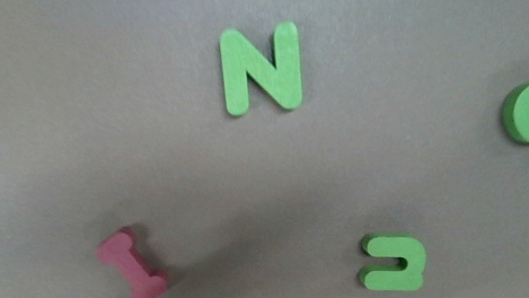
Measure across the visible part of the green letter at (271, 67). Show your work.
Physical size ~ 2.9 cm
Opposite edges: (222, 73), (299, 64)
Size in pixels = sqrt((299 - 222)**2 + (73 - 64)**2) = 78 px
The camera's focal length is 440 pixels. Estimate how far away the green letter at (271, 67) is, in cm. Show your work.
Depth = focal length * physical size / size in pixels = 440 * 2.9 / 78 = 16.4 cm
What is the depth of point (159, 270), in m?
0.191
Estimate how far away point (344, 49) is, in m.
0.167
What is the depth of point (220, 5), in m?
0.166
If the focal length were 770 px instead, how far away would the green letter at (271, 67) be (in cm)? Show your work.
Depth = focal length * physical size / size in pixels = 770 * 2.9 / 78 = 28.6 cm
